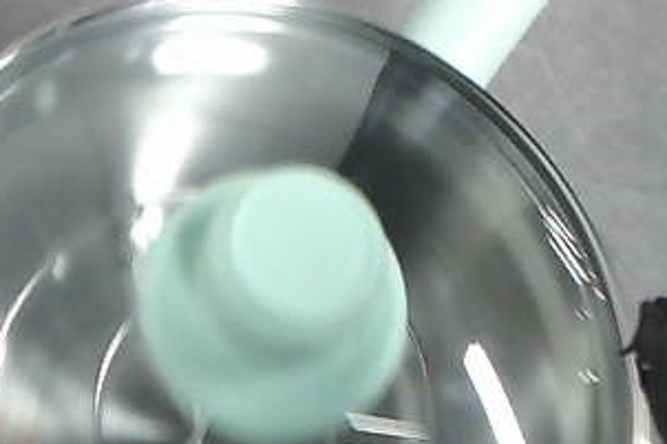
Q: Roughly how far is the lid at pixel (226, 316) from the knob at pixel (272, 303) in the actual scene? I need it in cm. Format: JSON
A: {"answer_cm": 1.0}
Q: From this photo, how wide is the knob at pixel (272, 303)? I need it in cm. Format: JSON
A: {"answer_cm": 4.7}
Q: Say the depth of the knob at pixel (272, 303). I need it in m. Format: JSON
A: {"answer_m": 0.161}
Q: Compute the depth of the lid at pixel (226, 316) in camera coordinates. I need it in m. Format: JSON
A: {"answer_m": 0.167}
